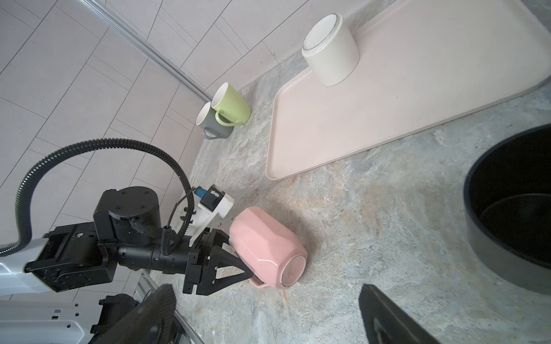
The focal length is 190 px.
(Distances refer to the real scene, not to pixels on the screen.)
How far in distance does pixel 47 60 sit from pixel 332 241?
0.927m

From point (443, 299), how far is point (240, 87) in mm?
804

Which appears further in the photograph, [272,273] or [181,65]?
[181,65]

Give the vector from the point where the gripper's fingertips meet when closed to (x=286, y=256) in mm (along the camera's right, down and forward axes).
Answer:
(25, 41, 162)

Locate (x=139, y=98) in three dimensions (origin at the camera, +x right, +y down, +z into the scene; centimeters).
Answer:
(-50.1, -31.0, 76.0)

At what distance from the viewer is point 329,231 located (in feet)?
0.939

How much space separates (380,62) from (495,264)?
1.030 feet

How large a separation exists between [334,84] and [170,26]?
602 mm

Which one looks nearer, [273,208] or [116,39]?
[273,208]

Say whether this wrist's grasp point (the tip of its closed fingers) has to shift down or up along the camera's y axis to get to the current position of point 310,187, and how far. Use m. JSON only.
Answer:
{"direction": "up", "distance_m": 0.041}

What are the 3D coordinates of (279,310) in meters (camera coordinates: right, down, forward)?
(0.019, 0.183, 0.295)

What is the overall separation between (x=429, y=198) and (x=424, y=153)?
5.5 centimetres

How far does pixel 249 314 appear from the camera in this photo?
330 millimetres

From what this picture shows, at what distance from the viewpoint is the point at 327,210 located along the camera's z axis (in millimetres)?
301

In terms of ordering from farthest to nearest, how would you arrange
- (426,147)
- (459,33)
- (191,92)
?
(191,92) > (459,33) > (426,147)

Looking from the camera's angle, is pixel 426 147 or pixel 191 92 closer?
pixel 426 147

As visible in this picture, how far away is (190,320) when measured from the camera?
433mm

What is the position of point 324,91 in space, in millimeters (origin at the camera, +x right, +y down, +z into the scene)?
(122, -179, 405)

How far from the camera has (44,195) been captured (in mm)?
581

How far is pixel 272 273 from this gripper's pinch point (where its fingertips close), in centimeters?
17.3

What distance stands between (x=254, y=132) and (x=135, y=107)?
1.737 feet

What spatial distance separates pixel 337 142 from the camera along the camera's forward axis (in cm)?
33.4

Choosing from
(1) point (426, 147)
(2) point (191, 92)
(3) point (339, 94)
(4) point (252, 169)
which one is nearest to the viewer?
(1) point (426, 147)

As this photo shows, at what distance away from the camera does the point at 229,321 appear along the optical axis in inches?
14.01

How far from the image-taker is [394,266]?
217 mm

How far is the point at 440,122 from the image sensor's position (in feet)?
0.776

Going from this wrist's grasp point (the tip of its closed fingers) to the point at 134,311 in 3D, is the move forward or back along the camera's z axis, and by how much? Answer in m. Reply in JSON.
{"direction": "back", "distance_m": 0.021}
